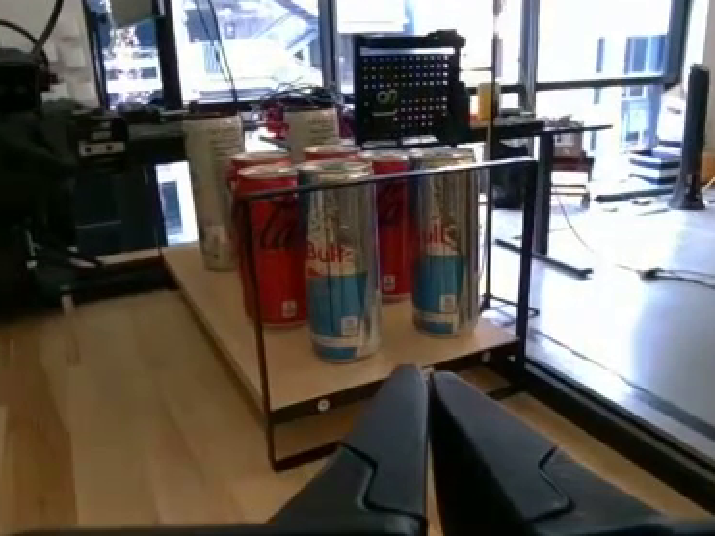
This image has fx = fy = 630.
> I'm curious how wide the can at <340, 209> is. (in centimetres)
About 4.9 cm
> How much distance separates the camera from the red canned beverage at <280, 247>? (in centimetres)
About 47.9 cm
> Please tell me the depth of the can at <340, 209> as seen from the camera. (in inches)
About 16.1 in
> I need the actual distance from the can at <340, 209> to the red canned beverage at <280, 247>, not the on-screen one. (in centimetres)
About 8.8 cm
